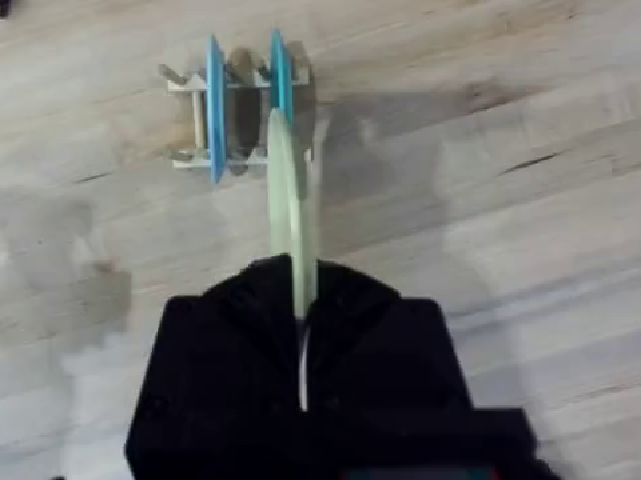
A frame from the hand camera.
Operator: What distance is the spot at pixel (127, 208) from the camera at? Report lengths in cm.
Robot: 45.7
Operator: What is the distance between the camera and the spot at pixel (457, 171)? Report lengths in cm.
Robot: 45.3
Operator: Estimate the real-world distance between the spot at pixel (127, 208) and the spot at pixel (381, 107). Report lengths in cm.
Robot: 25.6
Operator: Is the spot at pixel (386, 164) in excess of 33 cm from the lens?
Robot: yes
Operator: Estimate, in the real 3D scene, the distance from the spot at pixel (560, 79) to the spot at pixel (457, 171). Report lengths in cm.
Robot: 12.0
Operator: Now find how far the spot at pixel (405, 250) is from the spot at pixel (386, 164). Report lengths in cm.
Robot: 8.2
Operator: Give the depth of the spot at pixel (560, 79) relative to the camera. Report lengths in cm.
Robot: 44.4
